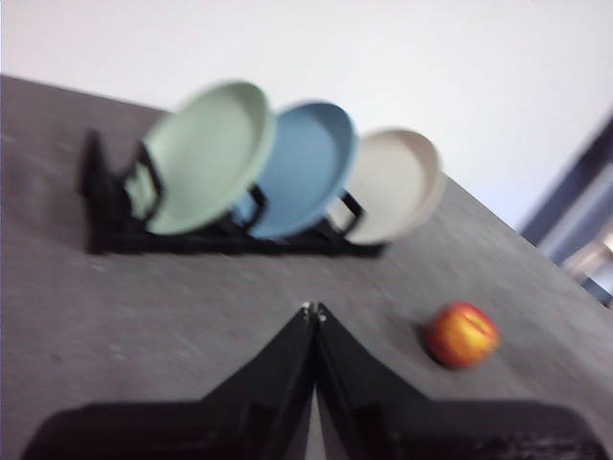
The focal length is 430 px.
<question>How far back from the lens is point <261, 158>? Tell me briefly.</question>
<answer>43 cm from the camera.</answer>
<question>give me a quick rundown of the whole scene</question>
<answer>Three dishes in pale green, blue and cream lean in a black rack on a grey surface, with a pale wall behind. A round red and yellow fruit sits off to the right, and a dark gripper reaches in from the bottom. Something blurry is at the right edge.</answer>
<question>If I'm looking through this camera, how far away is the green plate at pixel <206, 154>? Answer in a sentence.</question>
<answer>I'd say 51 cm.</answer>
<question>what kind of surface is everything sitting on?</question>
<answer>A plain grey tabletop</answer>
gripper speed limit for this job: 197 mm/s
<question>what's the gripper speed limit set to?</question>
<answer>The gripper speed limit is 197 mm/s.</answer>
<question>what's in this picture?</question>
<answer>A black rack holding green, blue and cream dishes stands on a grey surface, with a red and yellow apple-like fruit nearby and dark gripper fingers in front.</answer>
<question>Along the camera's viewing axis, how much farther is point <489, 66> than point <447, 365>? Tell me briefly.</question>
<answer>54 cm behind.</answer>
